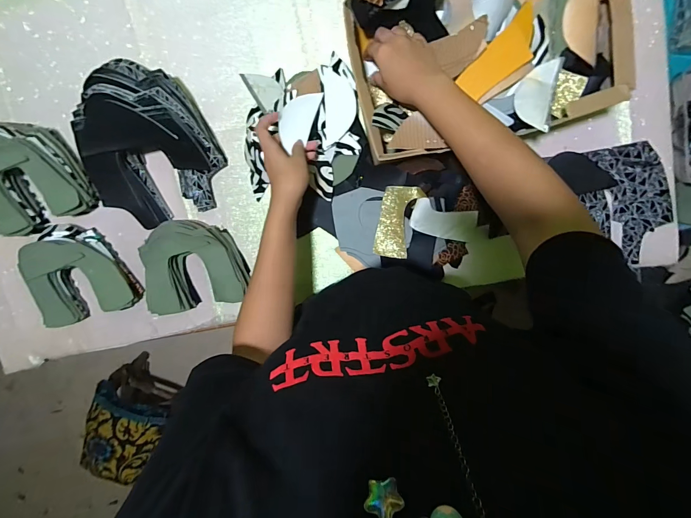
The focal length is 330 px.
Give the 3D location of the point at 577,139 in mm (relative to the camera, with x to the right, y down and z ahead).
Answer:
(354, -182, 510)

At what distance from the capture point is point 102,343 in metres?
0.617

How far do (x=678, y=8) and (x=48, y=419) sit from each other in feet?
7.803

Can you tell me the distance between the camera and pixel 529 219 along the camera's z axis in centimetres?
33.3

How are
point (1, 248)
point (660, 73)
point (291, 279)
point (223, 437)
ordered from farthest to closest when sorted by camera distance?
point (1, 248)
point (660, 73)
point (291, 279)
point (223, 437)

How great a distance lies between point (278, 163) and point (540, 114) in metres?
0.339

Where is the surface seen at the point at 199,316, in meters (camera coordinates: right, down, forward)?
(-0.265, 0.104, 0.607)

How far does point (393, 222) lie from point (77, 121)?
47.8 cm

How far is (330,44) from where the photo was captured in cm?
52.1

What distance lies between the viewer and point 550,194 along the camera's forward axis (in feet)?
1.041

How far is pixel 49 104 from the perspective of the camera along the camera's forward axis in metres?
0.562

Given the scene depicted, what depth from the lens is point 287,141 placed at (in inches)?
19.16

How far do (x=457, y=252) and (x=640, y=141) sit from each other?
0.304 m

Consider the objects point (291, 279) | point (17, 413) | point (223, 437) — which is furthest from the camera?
point (17, 413)

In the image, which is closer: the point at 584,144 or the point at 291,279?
the point at 291,279

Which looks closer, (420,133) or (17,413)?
(420,133)

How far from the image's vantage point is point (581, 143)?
0.512 meters

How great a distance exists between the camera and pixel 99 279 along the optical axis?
22.01 inches

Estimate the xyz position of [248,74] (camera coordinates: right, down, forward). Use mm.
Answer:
(-152, -289, 523)

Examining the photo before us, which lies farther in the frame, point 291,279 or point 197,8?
point 197,8

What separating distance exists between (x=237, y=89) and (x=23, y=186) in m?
0.399

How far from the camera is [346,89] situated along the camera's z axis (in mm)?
500

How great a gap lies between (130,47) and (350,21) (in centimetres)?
37.9
